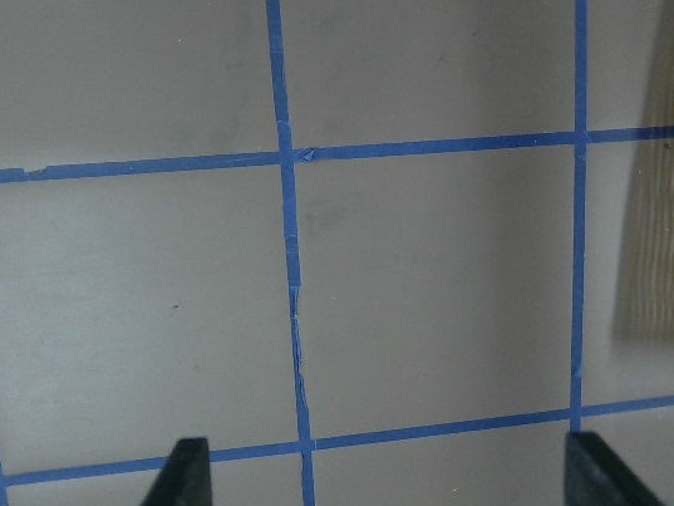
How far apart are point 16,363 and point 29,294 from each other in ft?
0.185

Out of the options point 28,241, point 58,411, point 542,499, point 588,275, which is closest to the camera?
point 28,241

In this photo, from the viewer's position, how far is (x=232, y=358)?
0.472 m

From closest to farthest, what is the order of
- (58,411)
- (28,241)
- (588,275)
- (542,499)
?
(28,241)
(58,411)
(588,275)
(542,499)

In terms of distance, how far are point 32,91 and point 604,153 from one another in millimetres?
442

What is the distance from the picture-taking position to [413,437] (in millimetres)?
505

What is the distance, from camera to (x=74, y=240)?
43.9 centimetres

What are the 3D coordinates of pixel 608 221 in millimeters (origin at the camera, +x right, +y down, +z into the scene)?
(227, -26, 486)

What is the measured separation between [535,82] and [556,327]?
0.205 metres

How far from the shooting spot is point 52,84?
0.415 m

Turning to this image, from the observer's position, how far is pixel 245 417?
19.02 inches

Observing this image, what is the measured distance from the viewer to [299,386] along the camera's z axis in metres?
0.483

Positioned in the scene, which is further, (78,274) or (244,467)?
(244,467)

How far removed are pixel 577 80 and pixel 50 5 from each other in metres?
0.397

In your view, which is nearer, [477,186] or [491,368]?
[477,186]

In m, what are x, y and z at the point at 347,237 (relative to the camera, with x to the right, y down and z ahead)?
(0.008, -0.012, 0.463)

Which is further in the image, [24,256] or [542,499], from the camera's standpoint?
[542,499]

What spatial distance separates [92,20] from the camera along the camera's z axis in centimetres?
41.0

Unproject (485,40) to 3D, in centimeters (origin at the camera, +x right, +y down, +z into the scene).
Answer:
(11.4, -16.3, 44.4)

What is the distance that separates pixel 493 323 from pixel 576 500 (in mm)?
361

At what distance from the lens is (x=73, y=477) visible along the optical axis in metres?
0.476

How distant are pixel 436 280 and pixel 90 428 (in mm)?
301

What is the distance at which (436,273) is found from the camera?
18.80 inches
